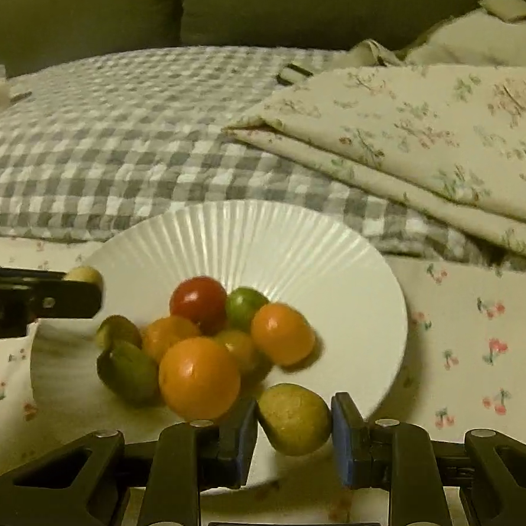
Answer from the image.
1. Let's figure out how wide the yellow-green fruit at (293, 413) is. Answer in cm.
2.0 centimeters
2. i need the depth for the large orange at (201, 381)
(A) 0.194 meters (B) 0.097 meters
A
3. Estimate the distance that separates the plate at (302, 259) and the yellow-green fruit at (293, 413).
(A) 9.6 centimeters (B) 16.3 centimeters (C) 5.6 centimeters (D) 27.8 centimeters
B
